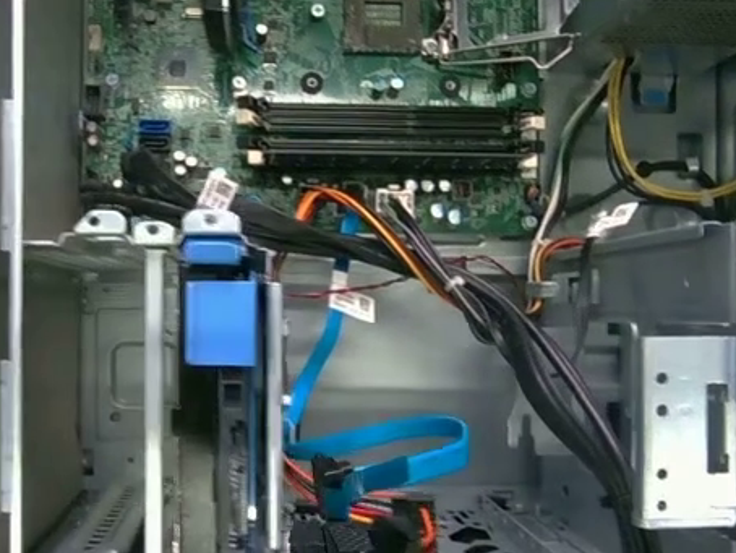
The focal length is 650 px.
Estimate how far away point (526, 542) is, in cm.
28.9
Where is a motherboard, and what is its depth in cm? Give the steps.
Pixel: (284, 49)
Edges: (86, 59), (540, 75)
Apparent size = sqrt((540 - 86)**2 + (75 - 59)**2) = 454 px
Physical size ~ 24.3 cm
Distance = focal length * physical size / apparent size = 650 * 24.3 / 454 = 34.8 cm
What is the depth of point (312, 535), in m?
0.157
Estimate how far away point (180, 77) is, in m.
0.339
